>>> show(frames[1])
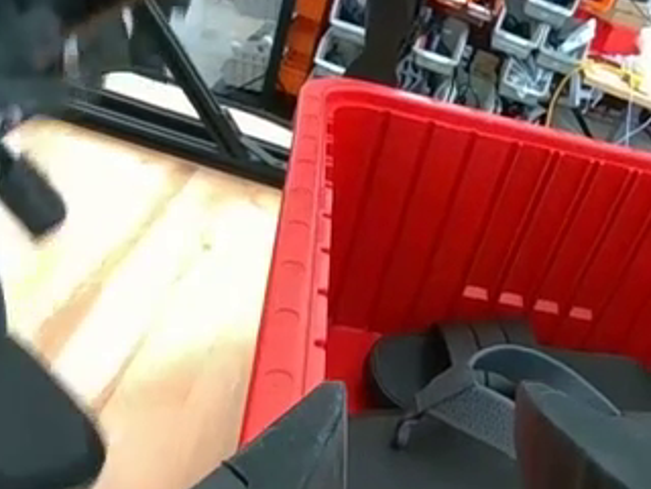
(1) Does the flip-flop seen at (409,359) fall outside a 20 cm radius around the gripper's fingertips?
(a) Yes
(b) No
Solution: (a)
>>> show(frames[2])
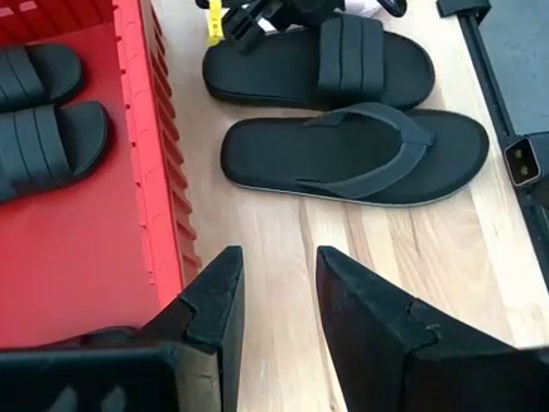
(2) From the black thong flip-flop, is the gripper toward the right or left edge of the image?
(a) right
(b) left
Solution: (b)
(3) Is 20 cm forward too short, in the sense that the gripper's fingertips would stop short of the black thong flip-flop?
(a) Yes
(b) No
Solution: (a)
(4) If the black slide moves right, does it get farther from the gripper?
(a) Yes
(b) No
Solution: (a)
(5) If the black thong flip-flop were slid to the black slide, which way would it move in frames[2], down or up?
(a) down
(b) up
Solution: (b)
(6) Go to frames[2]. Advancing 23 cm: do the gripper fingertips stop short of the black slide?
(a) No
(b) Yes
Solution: (b)
